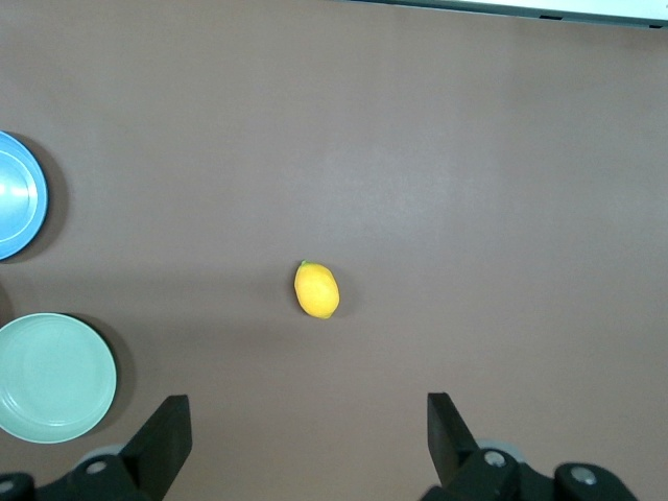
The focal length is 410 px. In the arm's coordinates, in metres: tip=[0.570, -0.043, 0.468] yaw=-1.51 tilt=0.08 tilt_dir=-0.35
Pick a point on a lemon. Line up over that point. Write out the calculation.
Lemon: at (315, 289)
Going straight down, the gripper lands at: (317, 280)
Gap right in the image ≈ -0.003 m
Gap up in the image ≈ -0.012 m
Image right, in the arm's axes = (cos(yaw), sin(yaw)) = (cos(-1.51), sin(-1.51)) = (0.061, -0.998)
Image up, in the arm's axes = (-sin(yaw), cos(yaw)) = (0.998, 0.061)
Move = gap right × image right + gap up × image up = -0.003 × (0.061, -0.998) + (-0.012) × (0.998, 0.061) = (-0.012, 0.002) m
Goal = tip + move = (0.570, -0.043) + (-0.012, 0.002) = (0.558, -0.041) m
Length of the move = √((-0.012)² + 0.002²) = 0.012 m
Lined up before moving (within 0.02 m)? 0.012 < 0.02, so yes
